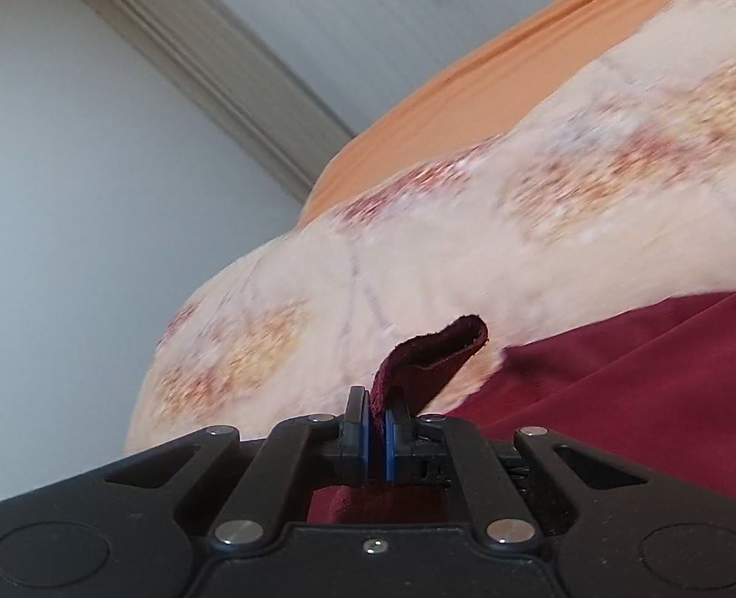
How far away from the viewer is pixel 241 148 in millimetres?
2537

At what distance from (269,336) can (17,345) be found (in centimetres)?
125.2

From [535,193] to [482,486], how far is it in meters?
0.348

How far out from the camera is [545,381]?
266mm

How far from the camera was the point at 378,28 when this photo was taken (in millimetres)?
2090

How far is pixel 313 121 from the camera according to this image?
247.2 centimetres

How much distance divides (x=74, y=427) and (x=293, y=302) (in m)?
1.209

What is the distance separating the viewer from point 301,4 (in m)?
2.031

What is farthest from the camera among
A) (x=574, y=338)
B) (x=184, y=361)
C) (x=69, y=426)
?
(x=69, y=426)

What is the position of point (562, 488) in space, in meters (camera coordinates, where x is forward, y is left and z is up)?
(0.067, -0.032, -0.031)

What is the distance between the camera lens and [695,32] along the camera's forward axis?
328 mm

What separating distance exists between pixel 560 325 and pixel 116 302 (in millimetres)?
1694

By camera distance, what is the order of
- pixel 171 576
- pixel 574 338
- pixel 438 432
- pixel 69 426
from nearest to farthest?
pixel 171 576
pixel 438 432
pixel 574 338
pixel 69 426

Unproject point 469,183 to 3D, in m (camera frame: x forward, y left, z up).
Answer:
(0.437, -0.100, 0.114)

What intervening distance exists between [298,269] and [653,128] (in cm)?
43.2

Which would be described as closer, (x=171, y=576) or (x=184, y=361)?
(x=171, y=576)

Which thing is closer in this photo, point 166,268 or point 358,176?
point 358,176

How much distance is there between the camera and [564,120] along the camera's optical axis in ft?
1.317

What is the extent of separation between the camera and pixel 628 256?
0.265 meters

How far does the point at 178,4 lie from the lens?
201.8 cm

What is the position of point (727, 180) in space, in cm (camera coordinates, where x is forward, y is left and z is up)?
(23.2, -23.9, 7.8)

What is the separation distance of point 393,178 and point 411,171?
1.21 inches

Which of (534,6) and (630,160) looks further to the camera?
(534,6)
